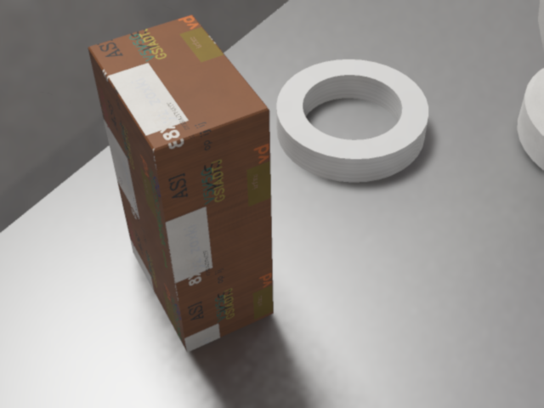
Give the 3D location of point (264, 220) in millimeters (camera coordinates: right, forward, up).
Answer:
(-4, 451, -9)

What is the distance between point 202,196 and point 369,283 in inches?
6.62

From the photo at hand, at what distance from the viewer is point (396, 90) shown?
63.2 centimetres

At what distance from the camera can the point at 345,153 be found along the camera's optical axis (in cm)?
58.6

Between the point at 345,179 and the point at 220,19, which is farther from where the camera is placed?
the point at 220,19

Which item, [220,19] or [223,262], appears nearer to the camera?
[223,262]

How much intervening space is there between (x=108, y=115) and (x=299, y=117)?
0.20m

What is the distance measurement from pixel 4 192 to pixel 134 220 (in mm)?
380

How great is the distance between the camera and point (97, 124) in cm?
90.3

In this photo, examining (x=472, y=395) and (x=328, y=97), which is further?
(x=328, y=97)

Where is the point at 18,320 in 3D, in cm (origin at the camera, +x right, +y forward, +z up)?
(-16.2, 52.1, -7.4)

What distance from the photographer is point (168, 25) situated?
441mm

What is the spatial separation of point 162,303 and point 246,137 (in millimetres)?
162

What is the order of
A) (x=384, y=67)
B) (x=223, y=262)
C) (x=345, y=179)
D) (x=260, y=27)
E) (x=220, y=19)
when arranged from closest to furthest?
1. (x=223, y=262)
2. (x=345, y=179)
3. (x=384, y=67)
4. (x=260, y=27)
5. (x=220, y=19)

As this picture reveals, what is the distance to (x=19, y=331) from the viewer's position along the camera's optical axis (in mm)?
515

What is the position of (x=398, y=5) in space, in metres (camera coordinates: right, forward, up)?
(0.117, 0.752, 0.183)

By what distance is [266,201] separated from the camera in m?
0.44

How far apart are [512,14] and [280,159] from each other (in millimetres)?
281

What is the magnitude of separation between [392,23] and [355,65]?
0.10m

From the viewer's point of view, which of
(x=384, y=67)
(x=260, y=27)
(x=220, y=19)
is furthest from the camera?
(x=220, y=19)

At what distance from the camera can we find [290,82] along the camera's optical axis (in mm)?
641

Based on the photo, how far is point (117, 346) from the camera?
0.51 m

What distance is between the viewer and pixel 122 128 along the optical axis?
0.42 meters
